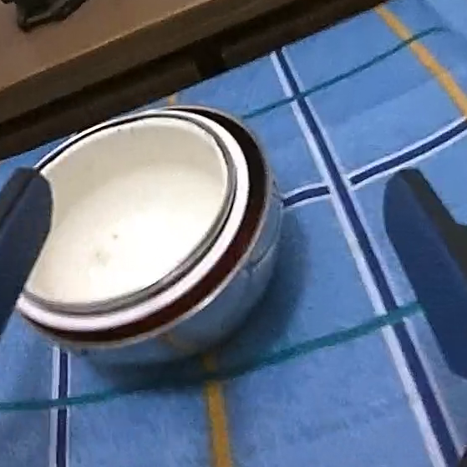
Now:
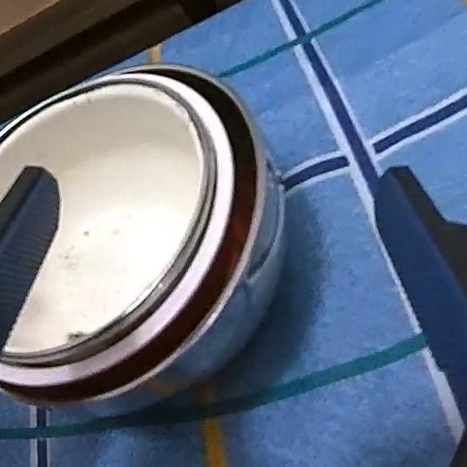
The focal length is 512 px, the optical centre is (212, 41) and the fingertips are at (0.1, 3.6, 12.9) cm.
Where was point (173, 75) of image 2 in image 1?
[202, 113]
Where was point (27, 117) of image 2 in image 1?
[78, 139]
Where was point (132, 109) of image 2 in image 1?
[167, 137]
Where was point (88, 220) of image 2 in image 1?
[122, 218]
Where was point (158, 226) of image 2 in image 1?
[183, 225]
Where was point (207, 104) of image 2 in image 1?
[231, 136]
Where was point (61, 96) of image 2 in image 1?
[106, 124]
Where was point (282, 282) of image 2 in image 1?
[274, 277]
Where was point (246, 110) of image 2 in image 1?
[260, 143]
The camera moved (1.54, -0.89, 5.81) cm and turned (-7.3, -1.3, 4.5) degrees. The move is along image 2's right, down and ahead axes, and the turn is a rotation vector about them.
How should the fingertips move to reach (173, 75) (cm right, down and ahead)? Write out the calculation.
In image 1: (202, 113)
Lens distortion: small
With the camera's turn undone = (202, 113) rotated by (7.3, 1.3, -4.5) degrees = (217, 47)
Parallax in x = 217 - 173 = 44 px
Pixels from centre = 217 - 212 = 5 px
Depth = (focal length × move right - pixels from centre × move ahead) / parallax = (512 × 1.54 - 5 × 5.81) / 44 = (788.48 - 29.05) / 44 = 759.43 / 44 = 17.3 cm
Right of the camera = (x - centre x) × depth / focal length = (173 - 212) × 17.3 / 512 = -1.3 cm
Down from the camera = (y - centre y) × depth / focal length = (75 - 41) × 17.3 / 512 = 1.1 cm
Offset = (right, down, depth) - fingertips = (-1.3, 1.1, 17.3) - (0.1, 3.6, 12.9) = (-1.4, -2.5, 4.4) cm
Is that point where the fingertips would close? no
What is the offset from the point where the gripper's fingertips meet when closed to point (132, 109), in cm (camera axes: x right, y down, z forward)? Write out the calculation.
In image 1: (167, 137)
Lens distortion: small
With the camera's turn undone = (167, 137) rotated by (7.3, 1.3, -4.5) degrees = (184, 73)
Parallax in x = 184 - 132 = 52 px
Pixels from centre = 184 - 212 = -28 px
Depth = (focal length × move right - pixels from centre × move ahead) / parallax = (512 × 1.54 - (-28) × 5.81) / 52 = (788.48 - (-162.68)) / 52 = 951.16 / 52 = 18.3 cm
Right of the camera = (x - centre x) × depth / focal length = (132 - 212) × 18.3 / 512 = -2.9 cm
Down from the camera = (y - centre y) × depth / focal length = (109 - 41) × 18.3 / 512 = 2.4 cm
Offset = (right, down, depth) - fingertips = (-2.9, 2.4, 18.3) - (0.1, 3.6, 12.9) = (-3.0, -1.2, 5.4) cm
Is that point where the fingertips would close? no
